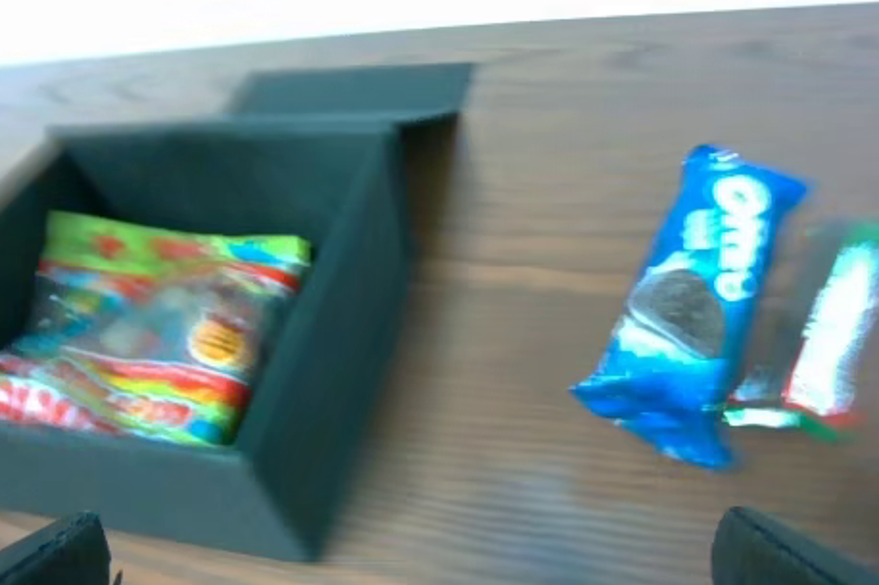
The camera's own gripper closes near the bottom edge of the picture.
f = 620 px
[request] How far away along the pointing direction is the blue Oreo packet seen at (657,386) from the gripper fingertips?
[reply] 12.5 centimeters
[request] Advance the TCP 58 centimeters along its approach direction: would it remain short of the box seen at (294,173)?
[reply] no
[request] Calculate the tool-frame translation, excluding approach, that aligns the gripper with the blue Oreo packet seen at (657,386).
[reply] right 9.2 centimeters and down 4.0 centimeters
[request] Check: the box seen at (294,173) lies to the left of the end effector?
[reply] yes
